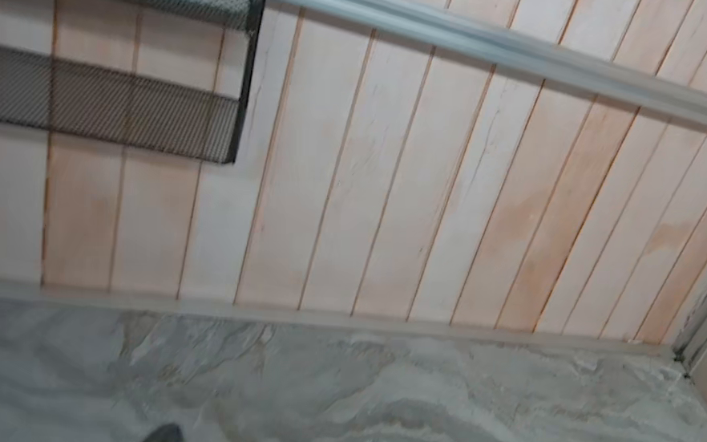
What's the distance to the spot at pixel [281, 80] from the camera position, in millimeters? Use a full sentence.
The spot at pixel [281, 80] lies at roughly 565 mm from the camera.
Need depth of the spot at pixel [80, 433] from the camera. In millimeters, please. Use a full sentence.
Measured from the camera, the spot at pixel [80, 433] is 554 mm away.
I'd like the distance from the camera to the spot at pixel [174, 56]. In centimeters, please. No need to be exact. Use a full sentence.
In this image, the depth of the spot at pixel [174, 56] is roughly 55 cm.
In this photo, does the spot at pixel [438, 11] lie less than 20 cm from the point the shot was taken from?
no
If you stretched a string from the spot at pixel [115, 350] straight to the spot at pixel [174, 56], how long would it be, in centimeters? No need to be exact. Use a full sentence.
Measured in 3D, the distance from the spot at pixel [115, 350] to the spot at pixel [174, 56] is 28 cm.
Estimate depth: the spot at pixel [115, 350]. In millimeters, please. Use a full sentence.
Looking through the camera, the spot at pixel [115, 350] is about 622 mm away.
